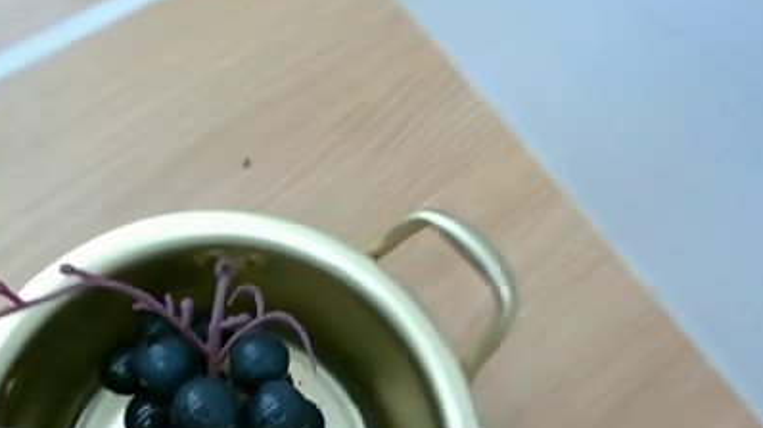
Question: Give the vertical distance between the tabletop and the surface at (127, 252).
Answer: around 6.9cm

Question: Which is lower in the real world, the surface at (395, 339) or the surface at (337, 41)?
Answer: the surface at (337, 41)

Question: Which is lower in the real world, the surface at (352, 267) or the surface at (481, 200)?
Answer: the surface at (481, 200)

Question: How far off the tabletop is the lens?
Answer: around 30.5cm

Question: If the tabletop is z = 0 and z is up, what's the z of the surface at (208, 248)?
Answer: around 6.6cm

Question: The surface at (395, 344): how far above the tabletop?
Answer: around 6.4cm

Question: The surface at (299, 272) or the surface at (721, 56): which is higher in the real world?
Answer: the surface at (721, 56)

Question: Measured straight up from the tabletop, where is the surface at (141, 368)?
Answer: around 5.7cm

